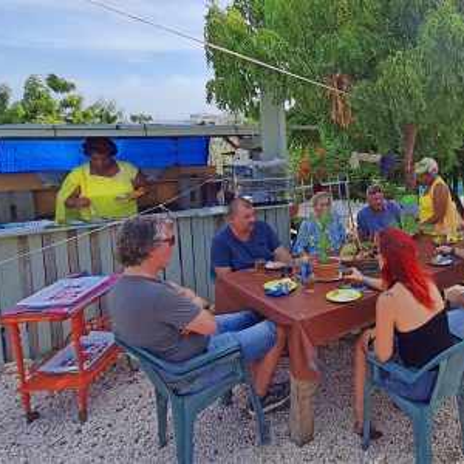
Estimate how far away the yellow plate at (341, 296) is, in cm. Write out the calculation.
Endpoints: (325, 295), (362, 295)
Actual size: about 22.5 cm
Apparent size = 362 - 325 = 37 px
Focal length: about 460 px
Distance from the camera = focal length * actual size / apparent size = 460 * 22.5 / 37 = 279.7 cm
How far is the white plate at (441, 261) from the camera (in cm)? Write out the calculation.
Endpoints: (431, 260), (454, 260)
Actual size: about 17.6 cm
Apparent size = 454 - 431 = 23 px
Distance from the camera = focal length * actual size / apparent size = 460 * 17.6 / 23 = 352.0 cm
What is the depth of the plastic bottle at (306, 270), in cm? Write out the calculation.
Endpoints: (304, 254), (307, 282)
Actual size: about 19.5 cm
Apparent size = sqrt((307 - 304)^2 + (282 - 254)^2) = 28 px
Distance from the camera = focal length * actual size / apparent size = 460 * 19.5 / 28 = 320.4 cm
